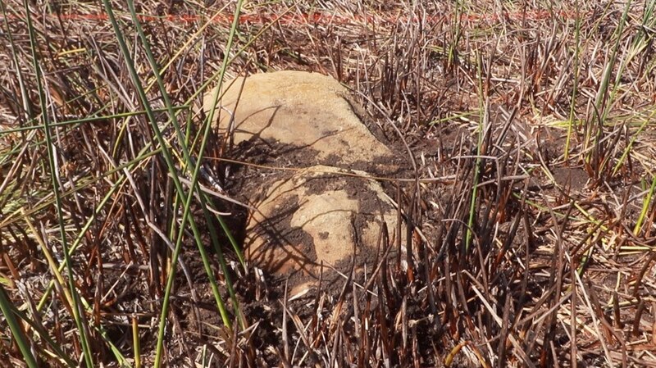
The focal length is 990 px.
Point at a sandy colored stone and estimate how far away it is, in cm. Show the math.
Position in the image: (298, 116)
Edges: (208, 93), (389, 149)
Apparent size = √((389 - 208)² + (149 - 93)²) = 189 px
True size ≈ 32.0 cm
Depth = focal length · true size / apparent size = 990 · 32.0 / 189 = 167.6 cm
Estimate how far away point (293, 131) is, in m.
1.642
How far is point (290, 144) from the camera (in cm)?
161.2
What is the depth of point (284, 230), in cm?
143.9
